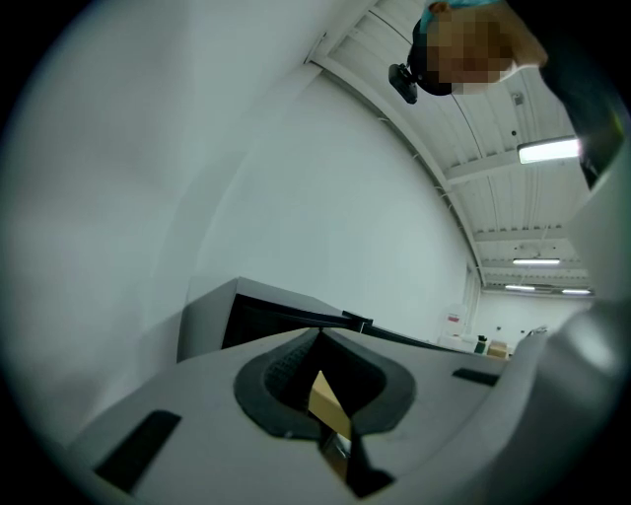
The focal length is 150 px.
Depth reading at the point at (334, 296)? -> approx. 82.4 cm
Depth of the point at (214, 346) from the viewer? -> approx. 52.4 cm
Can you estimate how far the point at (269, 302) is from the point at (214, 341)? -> approx. 49.1 cm
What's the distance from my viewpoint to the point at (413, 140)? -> approx. 121.3 cm
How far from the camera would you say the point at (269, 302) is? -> approx. 32.2 cm
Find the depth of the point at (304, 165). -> approx. 75.2 cm
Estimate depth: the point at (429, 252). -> approx. 141.2 cm
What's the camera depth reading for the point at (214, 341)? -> approx. 52.6 cm
